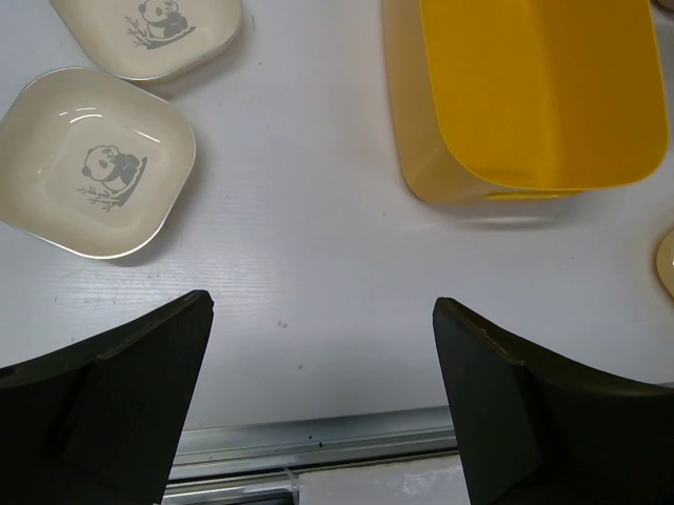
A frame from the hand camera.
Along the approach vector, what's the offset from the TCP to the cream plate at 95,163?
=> 8 inches
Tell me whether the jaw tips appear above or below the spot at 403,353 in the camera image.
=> above
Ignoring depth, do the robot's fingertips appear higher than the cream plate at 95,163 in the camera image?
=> no
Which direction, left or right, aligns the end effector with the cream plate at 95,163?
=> left
